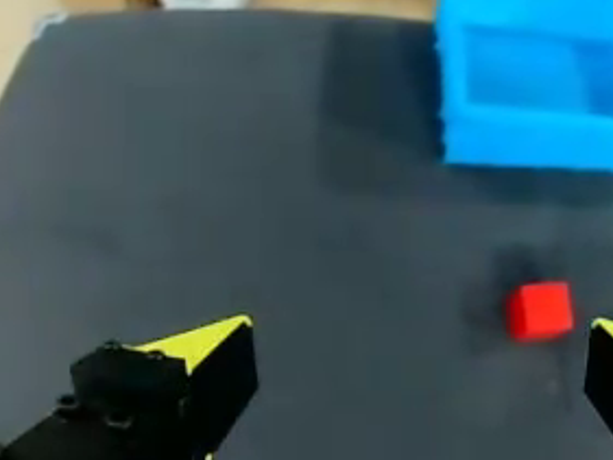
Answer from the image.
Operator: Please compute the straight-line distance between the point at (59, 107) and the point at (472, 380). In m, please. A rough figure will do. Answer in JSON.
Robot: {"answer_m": 0.38}
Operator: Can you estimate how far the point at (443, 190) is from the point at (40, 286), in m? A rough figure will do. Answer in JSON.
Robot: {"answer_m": 0.30}
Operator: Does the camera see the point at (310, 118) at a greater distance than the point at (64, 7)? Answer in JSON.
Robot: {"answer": false}
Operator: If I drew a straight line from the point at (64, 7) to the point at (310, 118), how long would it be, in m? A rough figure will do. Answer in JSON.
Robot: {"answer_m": 1.45}
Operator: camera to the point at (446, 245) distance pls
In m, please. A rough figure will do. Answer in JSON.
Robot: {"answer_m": 0.30}
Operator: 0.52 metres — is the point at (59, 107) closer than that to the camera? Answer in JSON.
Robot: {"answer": true}
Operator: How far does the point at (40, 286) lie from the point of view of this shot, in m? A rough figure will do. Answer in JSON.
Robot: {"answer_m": 0.30}
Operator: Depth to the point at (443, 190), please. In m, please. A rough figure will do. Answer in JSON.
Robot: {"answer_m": 0.31}
